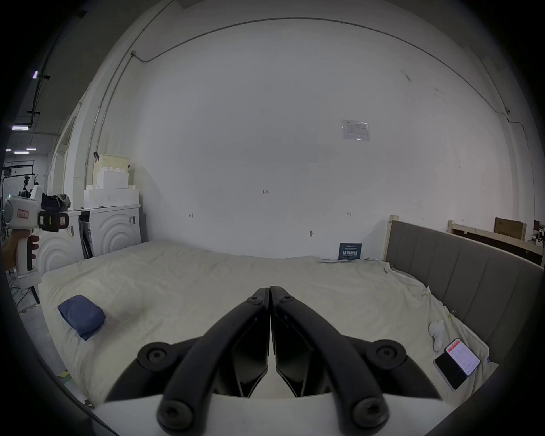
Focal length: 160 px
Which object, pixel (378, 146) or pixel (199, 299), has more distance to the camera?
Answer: pixel (378, 146)
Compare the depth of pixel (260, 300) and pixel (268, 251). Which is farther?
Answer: pixel (268, 251)
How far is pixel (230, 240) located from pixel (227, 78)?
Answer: 1.459 m
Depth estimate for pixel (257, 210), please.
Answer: 1.175 m
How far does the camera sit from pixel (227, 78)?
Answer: 1.069 m
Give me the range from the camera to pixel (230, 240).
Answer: 1.229 m
